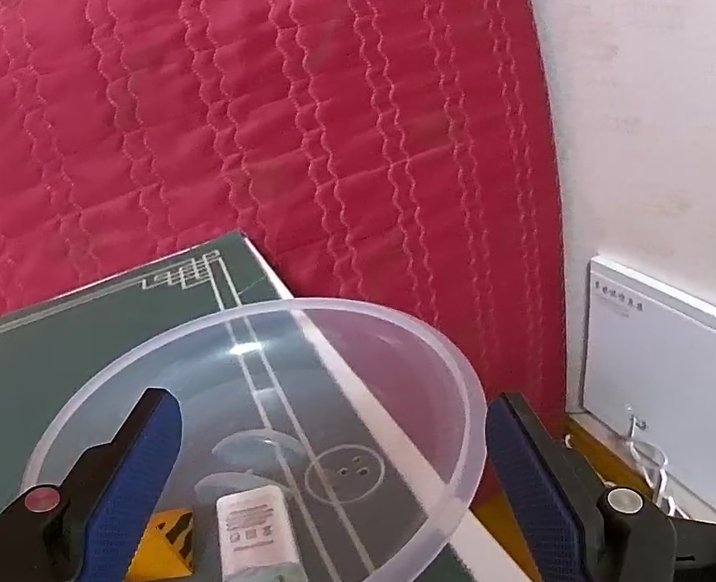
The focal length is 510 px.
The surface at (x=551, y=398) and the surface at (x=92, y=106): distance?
896 mm.
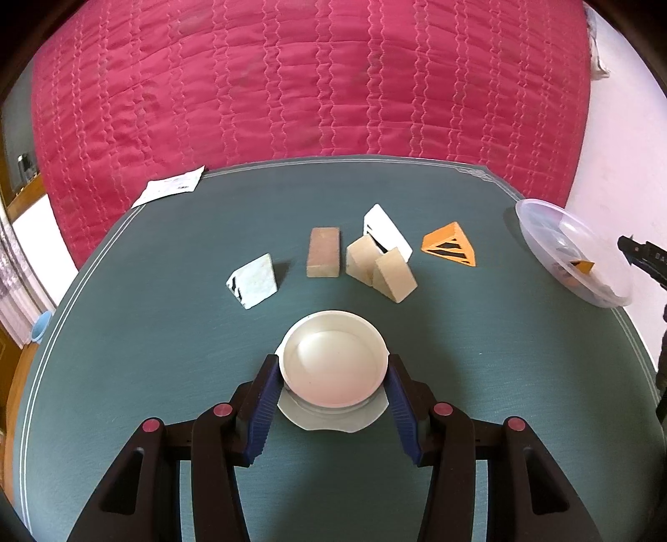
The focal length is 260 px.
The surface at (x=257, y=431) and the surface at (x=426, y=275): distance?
197 mm.
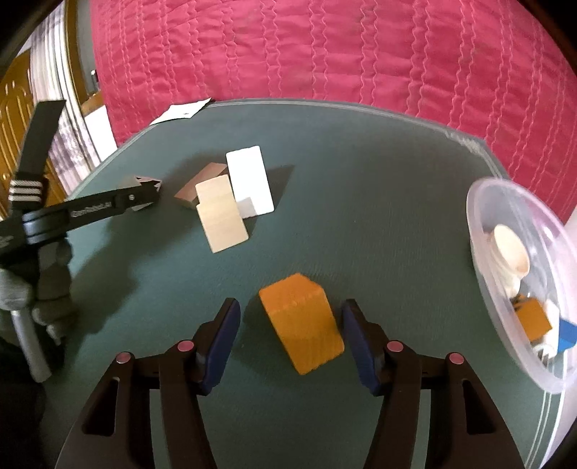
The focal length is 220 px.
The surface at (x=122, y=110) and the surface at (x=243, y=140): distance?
651 mm.
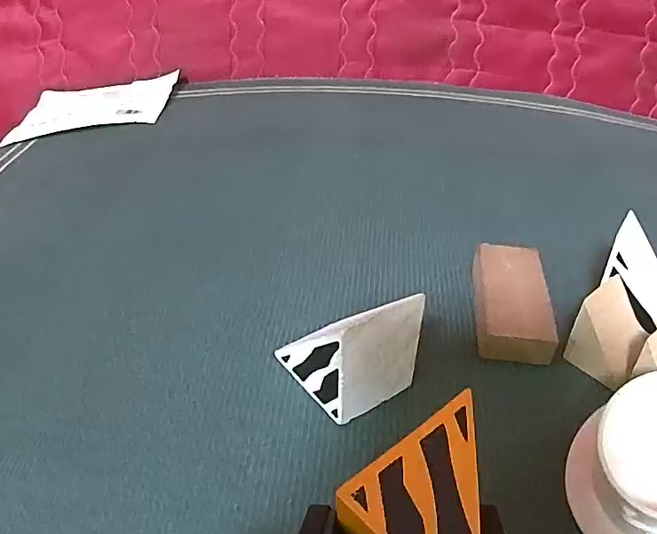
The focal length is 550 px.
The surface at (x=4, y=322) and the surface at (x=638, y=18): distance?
568 mm.
